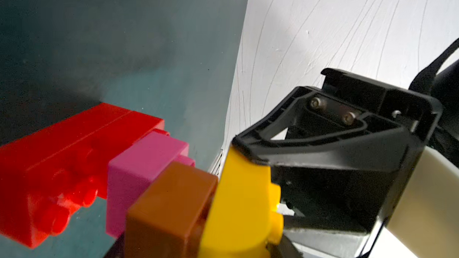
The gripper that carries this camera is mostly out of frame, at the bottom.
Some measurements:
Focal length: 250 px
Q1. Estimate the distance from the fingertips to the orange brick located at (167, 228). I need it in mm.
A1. 32mm.

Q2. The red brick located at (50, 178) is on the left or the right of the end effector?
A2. Left.

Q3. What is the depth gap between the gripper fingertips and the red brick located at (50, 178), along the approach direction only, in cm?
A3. 0.8cm.

